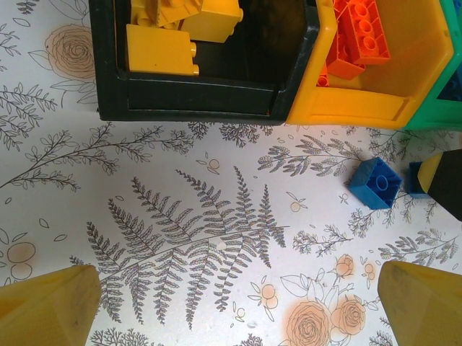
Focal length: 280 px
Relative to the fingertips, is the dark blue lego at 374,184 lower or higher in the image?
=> higher
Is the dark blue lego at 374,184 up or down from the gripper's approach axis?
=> down
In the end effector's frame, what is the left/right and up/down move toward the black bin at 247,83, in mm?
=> 7 mm right and 46 mm up
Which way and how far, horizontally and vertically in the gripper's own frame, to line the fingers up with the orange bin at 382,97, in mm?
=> 114 mm right and 30 mm up
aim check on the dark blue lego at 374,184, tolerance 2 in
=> no
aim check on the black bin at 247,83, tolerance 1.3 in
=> no
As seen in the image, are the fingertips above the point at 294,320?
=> yes
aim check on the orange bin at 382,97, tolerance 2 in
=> no
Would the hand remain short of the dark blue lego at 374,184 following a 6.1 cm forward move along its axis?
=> yes
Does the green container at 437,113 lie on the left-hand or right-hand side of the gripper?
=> right
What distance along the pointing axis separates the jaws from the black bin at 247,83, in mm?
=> around 114 mm
